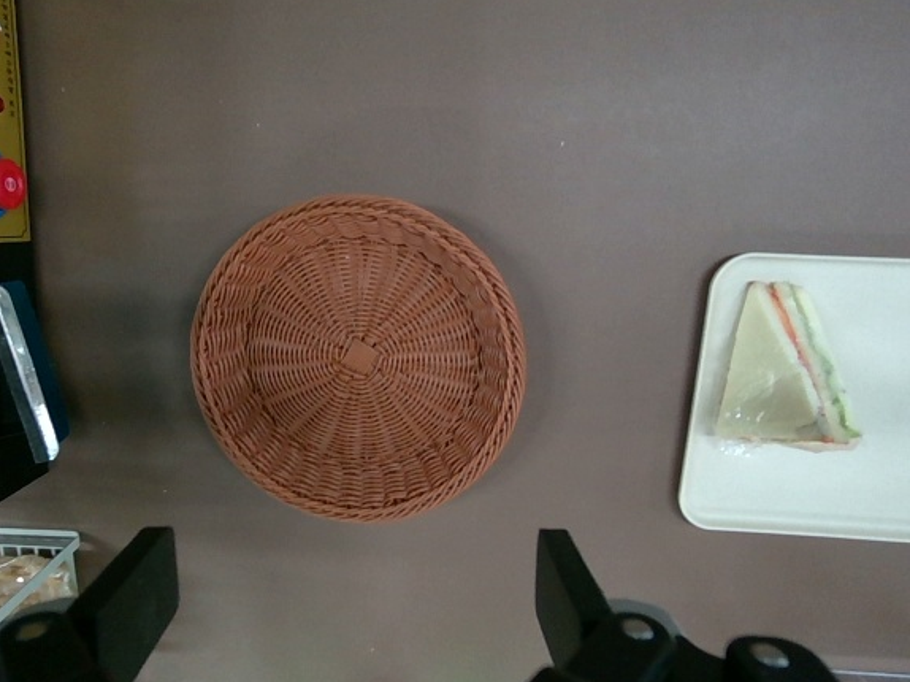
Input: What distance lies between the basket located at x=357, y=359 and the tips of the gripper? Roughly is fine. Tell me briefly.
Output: Roughly 414 millimeters.
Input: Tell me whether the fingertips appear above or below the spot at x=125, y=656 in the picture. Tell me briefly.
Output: The fingertips appear above the spot at x=125, y=656 in the picture.
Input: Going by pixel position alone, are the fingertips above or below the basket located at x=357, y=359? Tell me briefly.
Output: In the picture, the fingertips are below the basket located at x=357, y=359.
